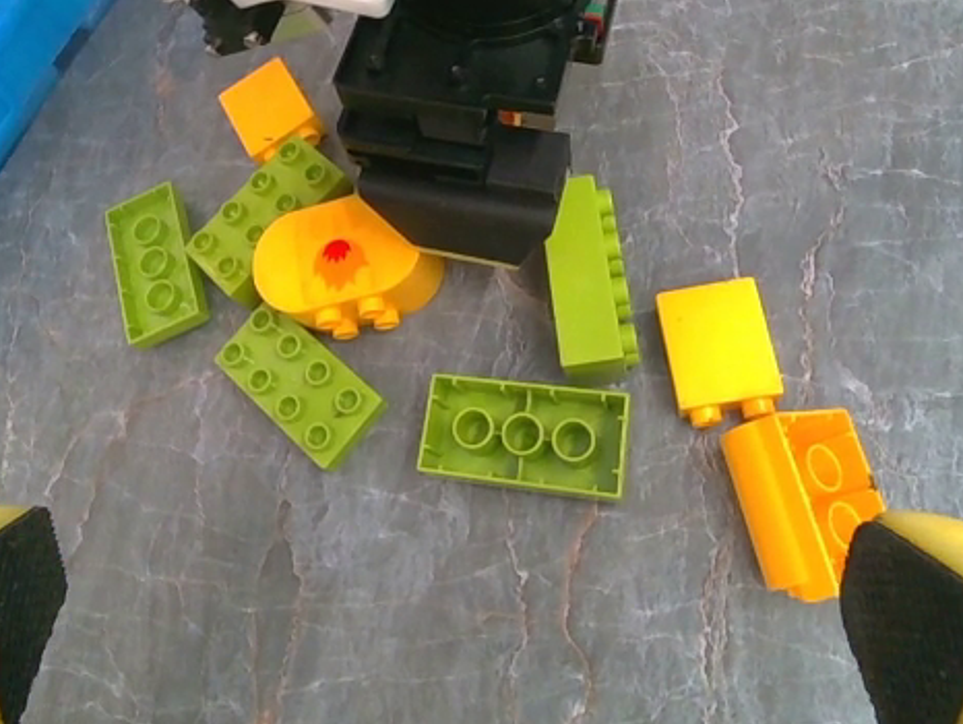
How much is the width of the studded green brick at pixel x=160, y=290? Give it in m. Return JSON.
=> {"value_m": 0.031}
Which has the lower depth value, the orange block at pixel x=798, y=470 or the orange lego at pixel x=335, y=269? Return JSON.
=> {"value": "orange block"}
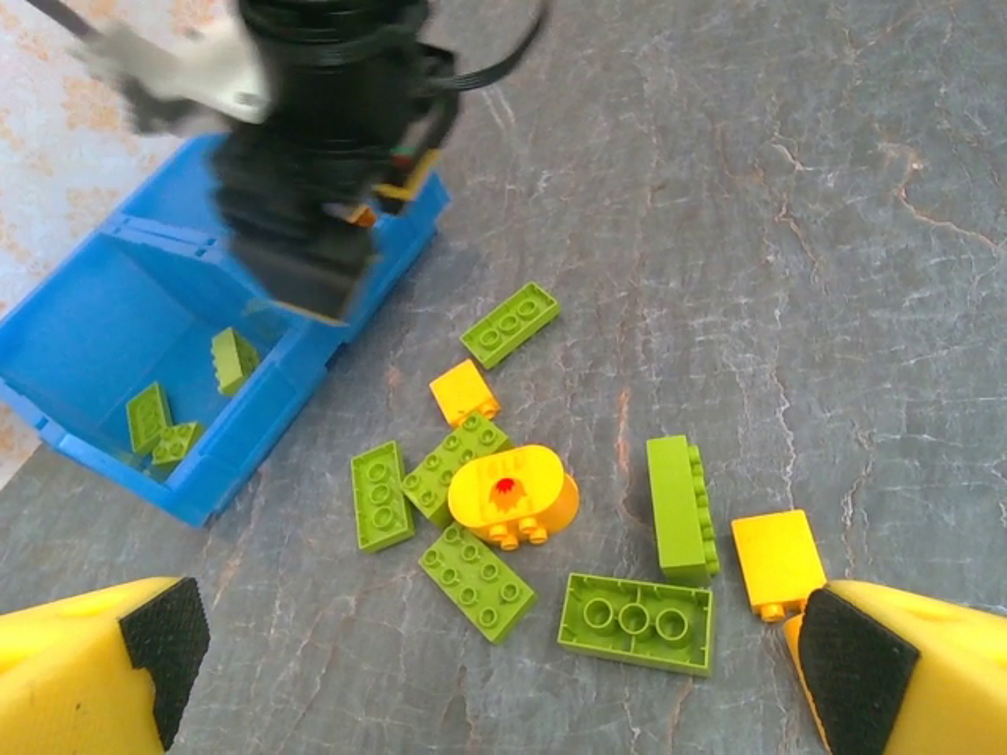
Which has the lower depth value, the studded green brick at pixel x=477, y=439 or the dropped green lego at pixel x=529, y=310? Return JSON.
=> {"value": "studded green brick"}
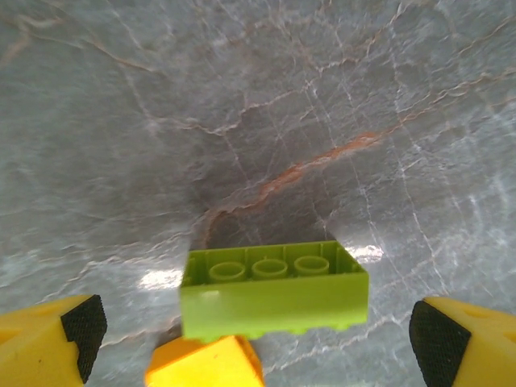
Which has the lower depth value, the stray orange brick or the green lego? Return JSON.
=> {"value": "green lego"}
